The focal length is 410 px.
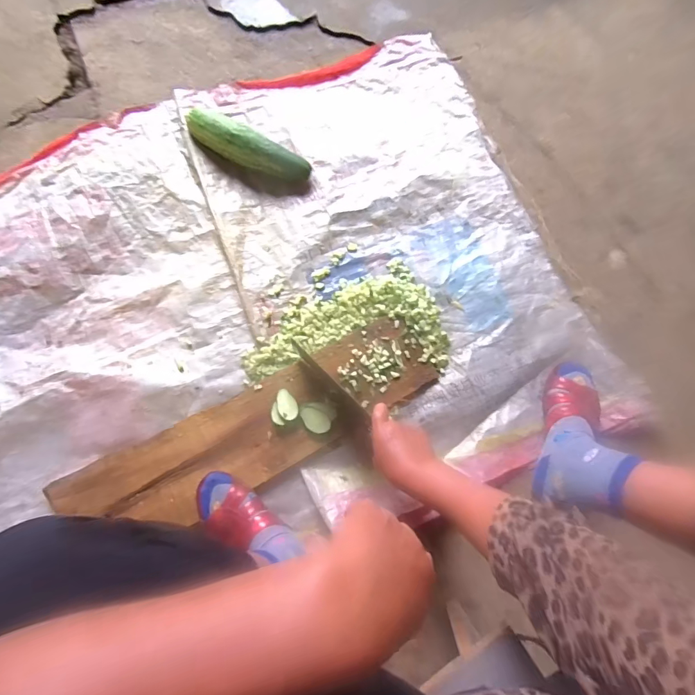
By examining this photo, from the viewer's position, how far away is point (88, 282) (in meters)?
0.756

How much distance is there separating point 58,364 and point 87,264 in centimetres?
19.1

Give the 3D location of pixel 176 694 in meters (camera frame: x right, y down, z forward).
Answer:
(-0.072, 0.148, 0.175)

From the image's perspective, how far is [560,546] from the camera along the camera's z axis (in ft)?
1.134

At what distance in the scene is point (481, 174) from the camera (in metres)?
0.823

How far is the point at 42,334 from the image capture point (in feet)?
2.396

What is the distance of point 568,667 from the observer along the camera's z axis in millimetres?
303

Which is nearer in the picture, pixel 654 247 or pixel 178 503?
pixel 178 503

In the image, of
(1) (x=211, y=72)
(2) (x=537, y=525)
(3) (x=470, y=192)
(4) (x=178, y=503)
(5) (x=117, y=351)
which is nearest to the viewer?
(2) (x=537, y=525)

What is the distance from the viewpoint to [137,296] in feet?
2.445

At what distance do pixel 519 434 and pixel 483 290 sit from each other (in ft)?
0.859

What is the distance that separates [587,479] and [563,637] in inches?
11.65

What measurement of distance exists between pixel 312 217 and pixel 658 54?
90.5 centimetres

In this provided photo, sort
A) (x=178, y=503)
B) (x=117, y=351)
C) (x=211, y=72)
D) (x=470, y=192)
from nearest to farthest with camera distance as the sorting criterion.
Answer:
1. (x=178, y=503)
2. (x=117, y=351)
3. (x=470, y=192)
4. (x=211, y=72)

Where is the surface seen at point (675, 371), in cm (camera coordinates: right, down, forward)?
(61.5, 4.5, 77.1)

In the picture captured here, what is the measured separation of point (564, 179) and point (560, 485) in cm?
60.4

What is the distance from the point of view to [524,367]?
0.716 m

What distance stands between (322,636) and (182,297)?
660 millimetres

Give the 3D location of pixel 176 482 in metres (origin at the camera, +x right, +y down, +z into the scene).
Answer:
(-0.267, 0.212, 0.644)

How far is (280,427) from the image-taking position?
2.192ft

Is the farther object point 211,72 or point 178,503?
point 211,72

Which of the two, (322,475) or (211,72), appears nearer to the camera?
(322,475)

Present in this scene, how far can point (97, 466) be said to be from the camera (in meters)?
0.639
